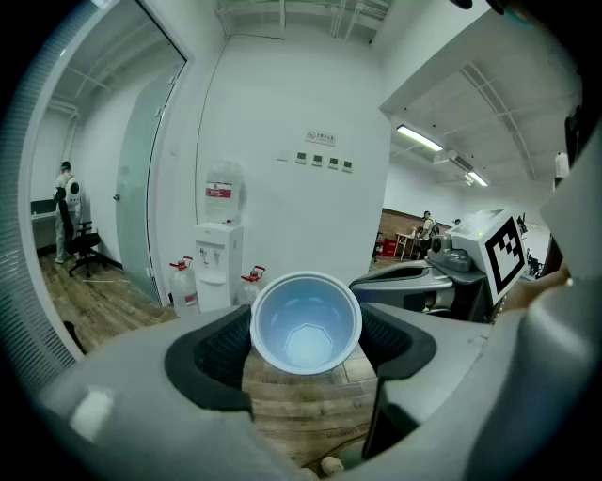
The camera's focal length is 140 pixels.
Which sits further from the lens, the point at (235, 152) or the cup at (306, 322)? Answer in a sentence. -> Between the cup at (306, 322) and the point at (235, 152), the greater distance from the camera belongs to the point at (235, 152).
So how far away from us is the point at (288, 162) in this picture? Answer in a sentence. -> In this image, the depth of the point at (288, 162) is roughly 107.4 cm.
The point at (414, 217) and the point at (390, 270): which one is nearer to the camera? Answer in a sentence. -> In the comparison between the point at (414, 217) and the point at (390, 270), the closer to the camera is the point at (390, 270).
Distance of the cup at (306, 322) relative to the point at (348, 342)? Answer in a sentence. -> The cup at (306, 322) lies at a distance from the point at (348, 342) of about 4.2 cm.
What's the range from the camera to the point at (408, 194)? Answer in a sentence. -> The distance between the lens and the point at (408, 194) is 363.4 cm.
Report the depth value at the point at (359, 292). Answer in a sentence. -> Measured from the camera, the point at (359, 292) is 13.6 cm away.
